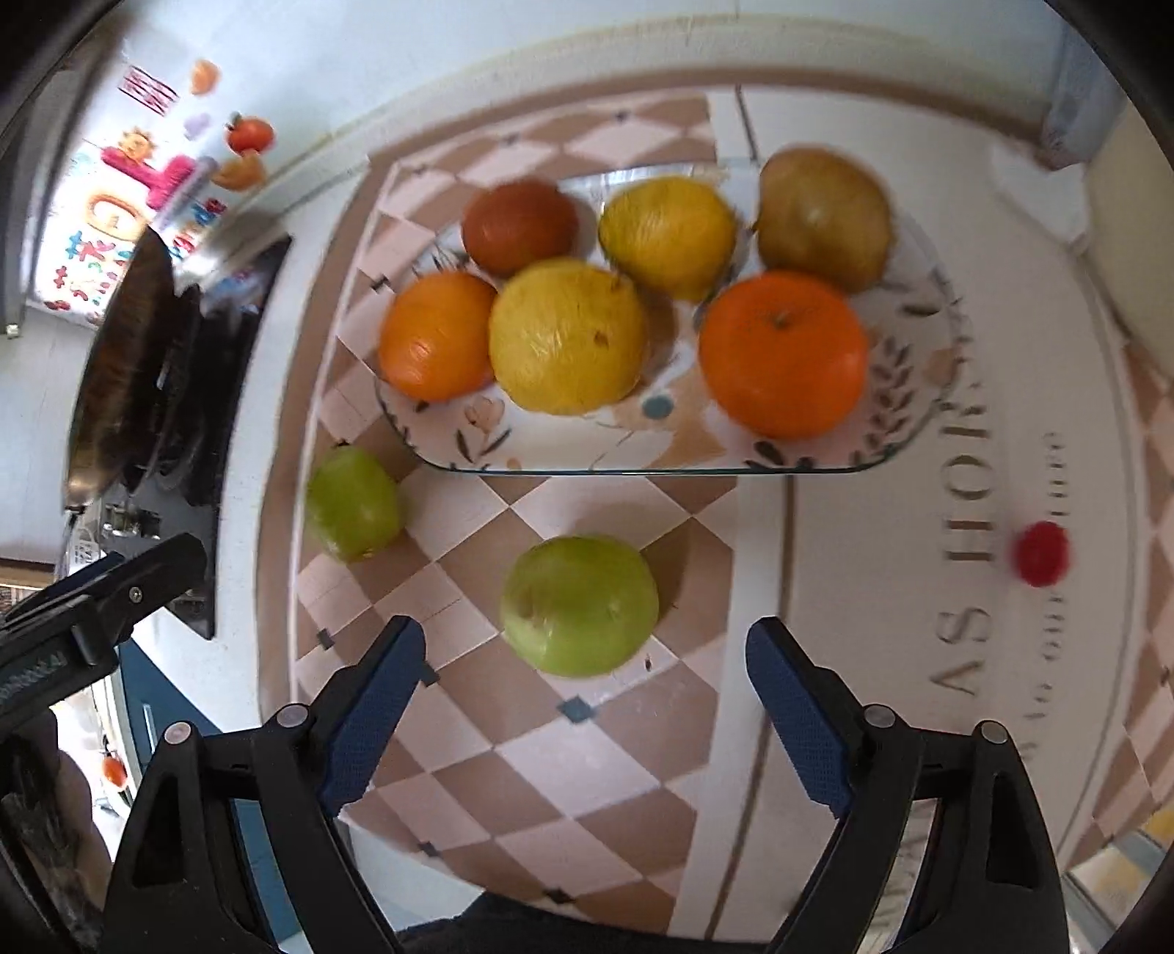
Using the camera axes x right, y down, z forward, what are the x, y, z coordinates of the round yellow citrus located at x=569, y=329 in inches?
(-0.2, -2.2, 5.6)

